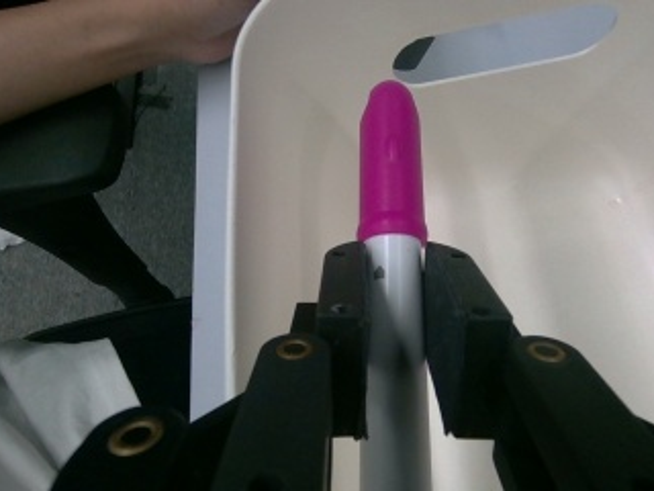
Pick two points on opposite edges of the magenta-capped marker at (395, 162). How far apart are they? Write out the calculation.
True size: about 1.7 cm
Edge pixels: (360, 162), (419, 162)
Size in pixels = 419 - 360 = 59 px
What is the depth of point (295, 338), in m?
0.073
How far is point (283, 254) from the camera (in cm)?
13.7
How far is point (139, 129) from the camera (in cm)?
121.1
